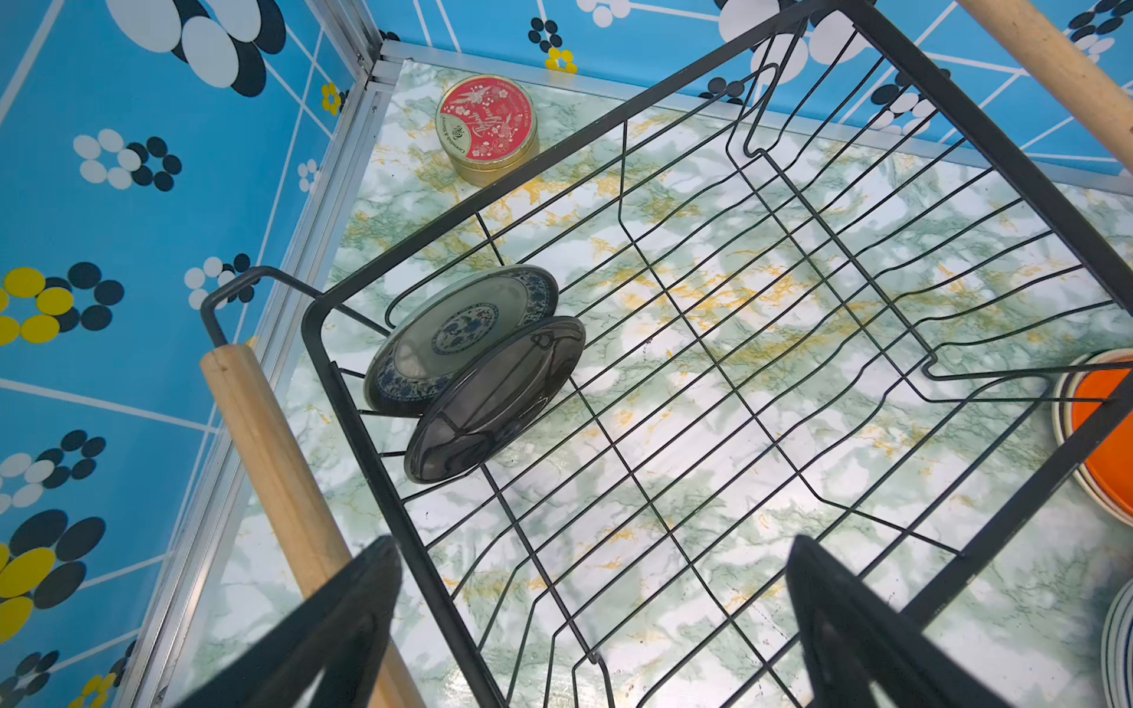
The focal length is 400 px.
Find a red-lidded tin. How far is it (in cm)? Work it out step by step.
Position in the image: (487, 125)
Edge pixels: (444, 150), (531, 101)
Apparent span = sqrt((531 - 444)^2 + (150 - 101)^2) = 100 px
Real span: about 9.7 cm
Distance = focal length * real span / apparent span = 400 * 9.7 / 100 = 38.8 cm
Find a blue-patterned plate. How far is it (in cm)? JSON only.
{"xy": [453, 337], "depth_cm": 29.3}
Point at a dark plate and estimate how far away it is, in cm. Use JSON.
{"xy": [496, 397], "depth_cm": 29.2}
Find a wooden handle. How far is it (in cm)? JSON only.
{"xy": [270, 459], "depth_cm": 16.0}
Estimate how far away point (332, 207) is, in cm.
42.9
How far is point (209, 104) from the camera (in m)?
0.333
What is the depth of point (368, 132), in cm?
43.7
